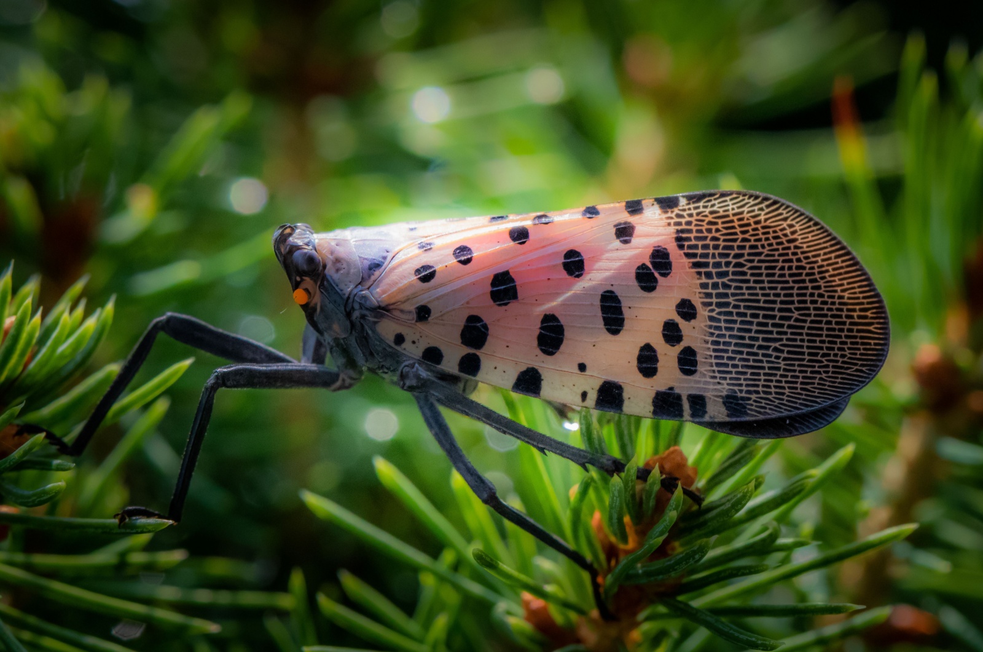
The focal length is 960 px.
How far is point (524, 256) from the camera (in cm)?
3.9
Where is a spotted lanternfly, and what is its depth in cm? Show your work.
Position in the image: (566, 321)
Endpoints: (136, 350), (885, 309)
Apparent span = √((885 − 136)² + (350 − 309)²) = 750 px
True span ≈ 3.0 cm
Depth = focal length × true span / apparent span = 960 × 3.0 / 750 = 3.8 cm
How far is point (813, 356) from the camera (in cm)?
3.8
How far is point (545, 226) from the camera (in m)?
0.04
